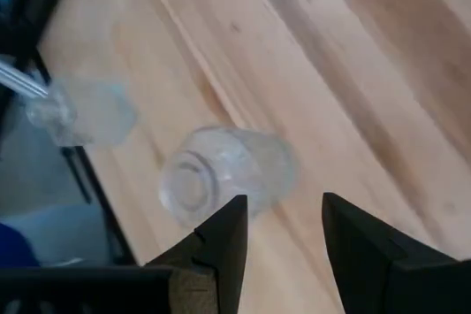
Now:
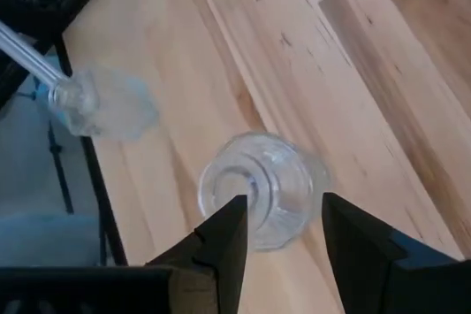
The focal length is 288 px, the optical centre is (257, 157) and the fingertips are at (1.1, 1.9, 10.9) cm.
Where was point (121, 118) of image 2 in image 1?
[101, 125]
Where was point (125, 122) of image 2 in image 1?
[106, 127]
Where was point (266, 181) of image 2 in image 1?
[213, 173]
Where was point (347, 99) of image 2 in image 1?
[299, 81]
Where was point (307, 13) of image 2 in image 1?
out of view
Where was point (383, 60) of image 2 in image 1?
[326, 39]
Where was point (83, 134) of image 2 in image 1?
[68, 144]
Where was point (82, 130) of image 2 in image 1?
[66, 141]
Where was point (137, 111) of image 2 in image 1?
[115, 115]
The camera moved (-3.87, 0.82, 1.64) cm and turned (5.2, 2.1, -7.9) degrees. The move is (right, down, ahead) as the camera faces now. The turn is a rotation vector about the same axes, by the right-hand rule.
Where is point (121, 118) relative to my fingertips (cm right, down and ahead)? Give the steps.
In image 1: (101, 125)
Lens distortion: small
With the camera's turn undone = (101, 125) rotated by (-5.2, -2.1, 7.9) degrees = (93, 129)
Parallax in x = 93 - 121 = -28 px
Pixels from centre = 93 - 257 = -164 px
Depth = (focal length * move right - pixels from centre * move ahead) / parallax = (288 * (-3.87) - (-164) * 1.64) / (-28) = (-1114.56 - (-268.96)) / (-28) = -845.6 / (-28) = 30.2 cm
Right of the camera = (x - centre x) * depth / focal length = (121 - 257) * 30.2 / 288 = -14.3 cm
Down from the camera = (y - centre y) * depth / focal length = (118 - 157) * 30.2 / 288 = -4.1 cm
From the fingertips = (right, down, depth) - fingertips = (-14.3, -4.1, 30.2) - (1.1, 1.9, 10.9) = (-15.4, -6.0, 19.3) cm
If I closed now, would that point be between the fingertips? no
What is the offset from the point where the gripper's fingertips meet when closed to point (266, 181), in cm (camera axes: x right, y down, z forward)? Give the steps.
In image 1: (213, 173)
Lens distortion: small
With the camera's turn undone = (213, 173) rotated by (-5.2, -2.1, 7.9) degrees = (198, 192)
Parallax in x = 198 - 266 = -68 px
Pixels from centre = 198 - 257 = -59 px
Depth = (focal length * move right - pixels from centre * move ahead) / parallax = (288 * (-3.87) - (-59) * 1.64) / (-68) = (-1114.56 - (-96.76)) / (-68) = -1017.8 / (-68) = 15.0 cm
Right of the camera = (x - centre x) * depth / focal length = (266 - 257) * 15.0 / 288 = 0.5 cm
Down from the camera = (y - centre y) * depth / focal length = (181 - 157) * 15.0 / 288 = 1.2 cm
From the fingertips = (right, down, depth) - fingertips = (0.5, 1.2, 15.0) - (1.1, 1.9, 10.9) = (-0.6, -0.7, 4.1) cm
If I closed now, would that point be between the fingertips? no
